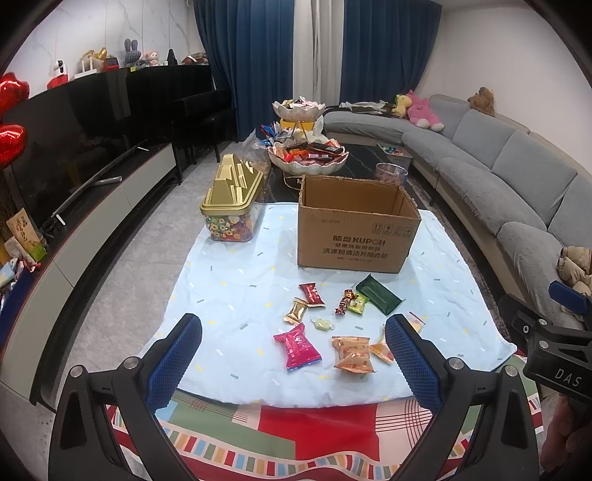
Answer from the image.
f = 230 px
depth from camera for the spot at pixel (141, 284)
~0.953m.
Could you estimate how far the spot at pixel (423, 125) is from the camera?
~1.815m.
Give me the direct distance from the spot at pixel (289, 141) to the spot at pixel (141, 284).
~0.968m.
Range to the spot at pixel (262, 85)?
~2.115m.
Of the spot at pixel (289, 141) and the spot at pixel (287, 276), which sits deeper in the scene?
The spot at pixel (289, 141).
the spot at pixel (160, 292) or the spot at pixel (403, 113) nearer to camera
The spot at pixel (160, 292).
